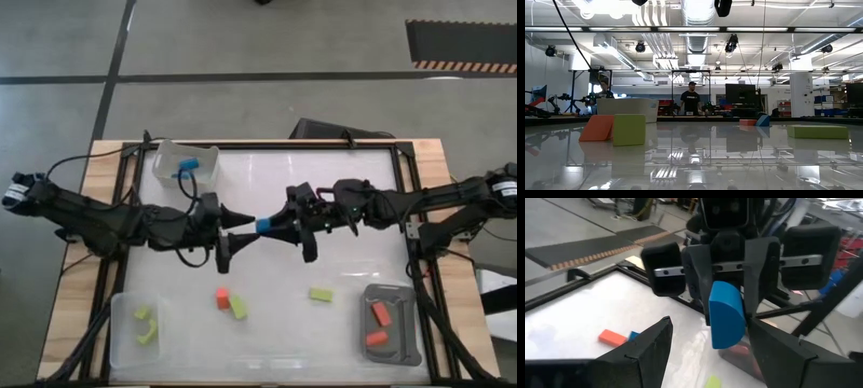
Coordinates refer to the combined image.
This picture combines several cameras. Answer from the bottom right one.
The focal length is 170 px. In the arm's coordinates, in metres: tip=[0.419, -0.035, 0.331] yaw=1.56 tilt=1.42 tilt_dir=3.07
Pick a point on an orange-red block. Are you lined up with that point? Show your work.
Orange-red block: at (612, 336)
Spot straight below the gripper: (711, 324)
Gap right in the image ≈ -0.115 m
Gap up in the image ≈ 0.235 m, ignoring height (the point only appears below the landing spot because of the viewpoint)
Image right, in the arm's axes = (cos(yaw), sin(yaw)) = (cos(1.56), sin(1.56)) = (0.011, 1.000)
Image up, in the arm's axes = (-sin(yaw), cos(yaw)) = (-1.000, 0.011)
Move = gap right * image right + gap up * image up = -0.115 * (0.011, 1.000) + 0.235 * (-1.000, 0.011) = (-0.236, -0.112) m
New position = tip + move = (0.419, -0.035) + (-0.236, -0.112) = (0.183, -0.147) m
Distance to move = sqrt((-0.236)^2 + (-0.112)^2) = 0.261 m
Lined up (within 0.02 m)? 0.261 >= 0.02, so no
